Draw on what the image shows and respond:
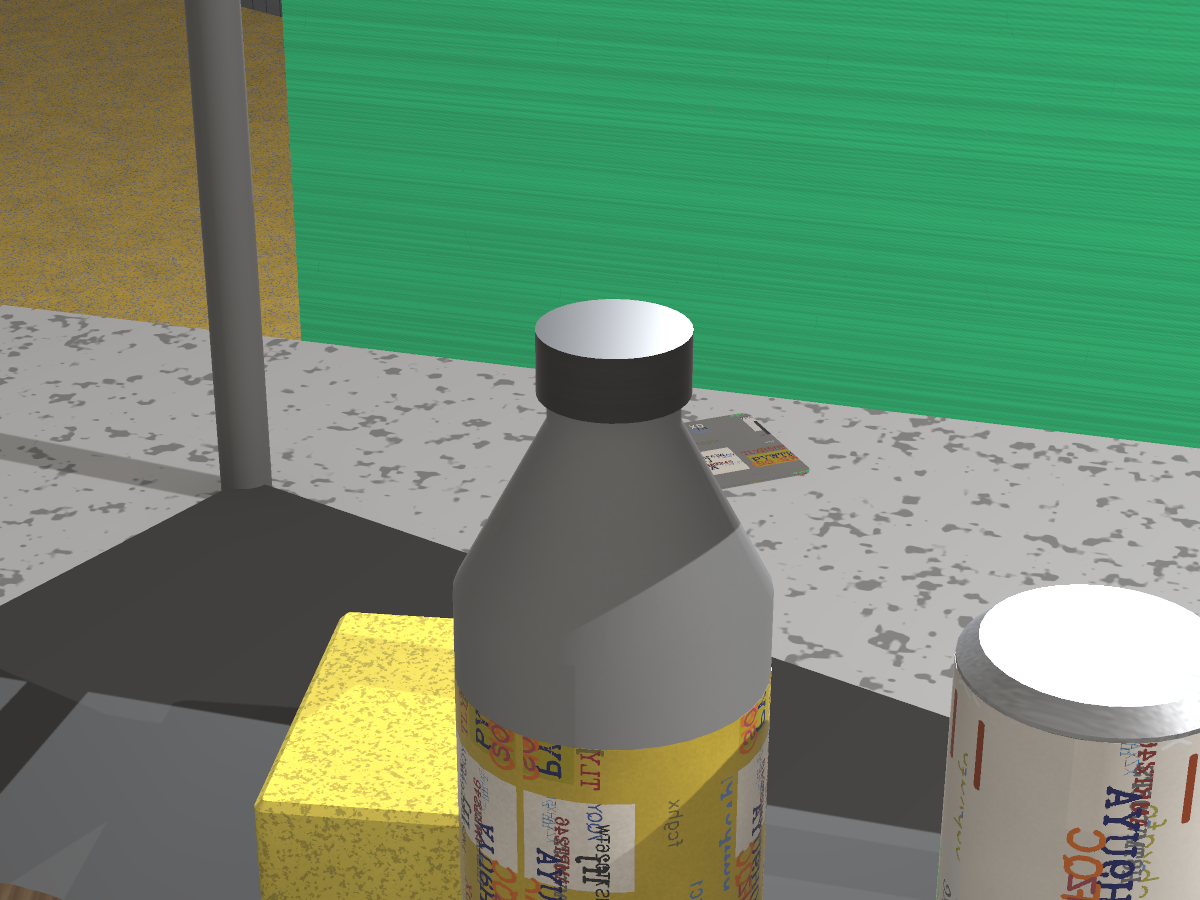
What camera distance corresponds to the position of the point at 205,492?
80.1cm

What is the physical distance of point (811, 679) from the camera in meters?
0.68

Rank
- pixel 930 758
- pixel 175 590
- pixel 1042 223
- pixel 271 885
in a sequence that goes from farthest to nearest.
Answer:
1. pixel 1042 223
2. pixel 175 590
3. pixel 930 758
4. pixel 271 885

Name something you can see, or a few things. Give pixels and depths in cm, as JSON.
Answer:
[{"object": "bottle", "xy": [612, 640], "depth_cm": 43.4}]

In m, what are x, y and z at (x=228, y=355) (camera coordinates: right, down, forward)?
(-0.123, -0.031, 0.768)

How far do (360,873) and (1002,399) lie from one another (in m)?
0.70

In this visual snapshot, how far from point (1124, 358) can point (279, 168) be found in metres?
2.67

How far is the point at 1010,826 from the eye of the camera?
1.384 ft

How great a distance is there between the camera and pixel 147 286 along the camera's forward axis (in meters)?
3.23

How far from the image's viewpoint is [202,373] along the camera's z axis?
35.21 inches

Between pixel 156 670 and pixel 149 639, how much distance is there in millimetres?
19

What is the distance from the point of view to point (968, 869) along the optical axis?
43.5 cm

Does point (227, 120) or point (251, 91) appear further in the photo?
point (251, 91)

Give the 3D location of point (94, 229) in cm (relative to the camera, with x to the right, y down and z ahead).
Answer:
(-74.7, -32.6, 343.5)

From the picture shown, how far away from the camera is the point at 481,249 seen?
1242 millimetres

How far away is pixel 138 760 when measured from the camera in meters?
0.64

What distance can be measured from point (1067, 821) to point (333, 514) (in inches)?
15.70

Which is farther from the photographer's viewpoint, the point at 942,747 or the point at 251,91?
the point at 251,91
